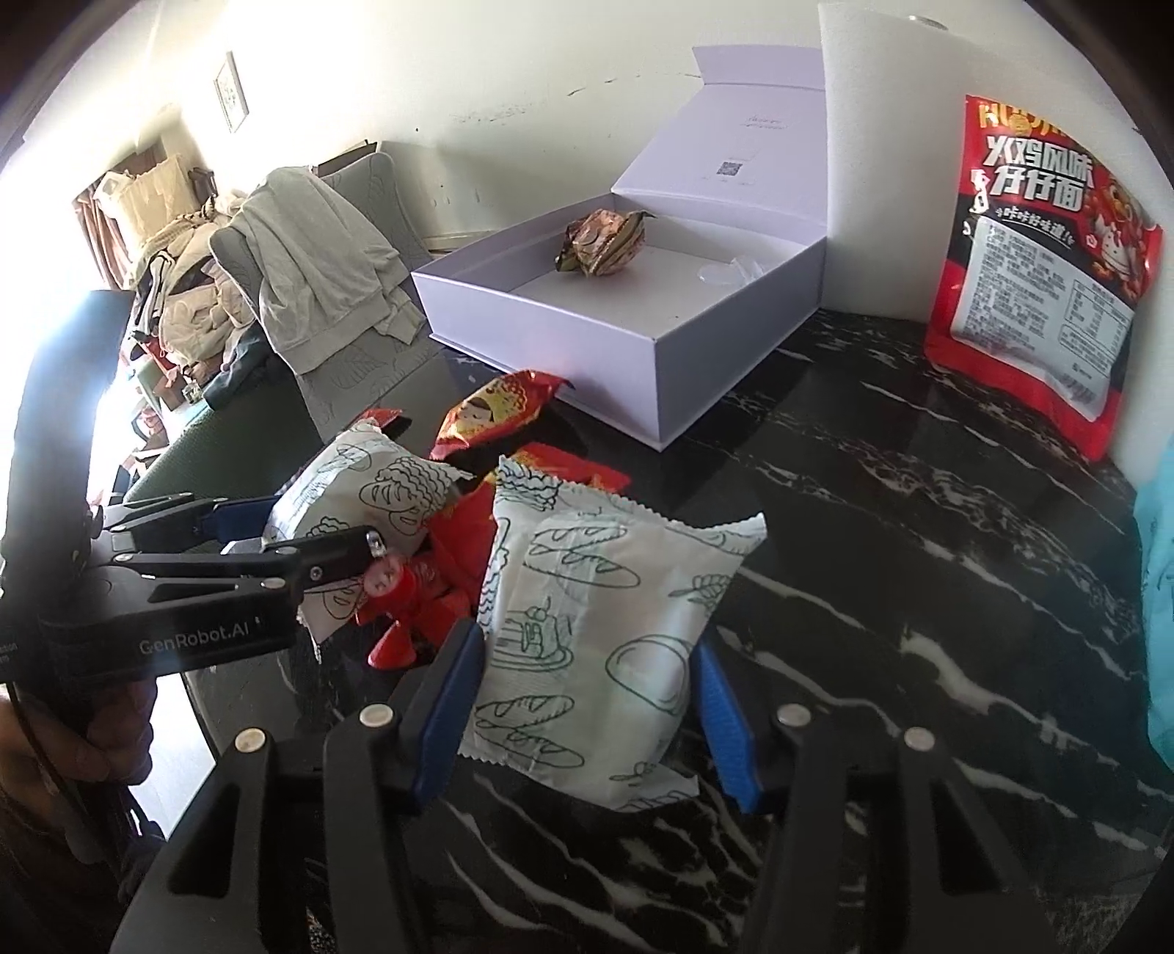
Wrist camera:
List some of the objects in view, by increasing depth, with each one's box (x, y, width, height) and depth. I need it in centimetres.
red snack packet: [426, 443, 204, 162], 16.9 cm
red snack packet: [429, 371, 136, 89], 21.2 cm
brown snack packet: [555, 208, 94, 68], 29.8 cm
white foam sheet: [513, 216, 291, 124], 31.2 cm
lavender cardboard box: [414, 46, 413, 403], 32.9 cm
gray sweatshirt: [231, 167, 193, 207], 66.9 cm
gray chair: [211, 151, 226, 290], 74.4 cm

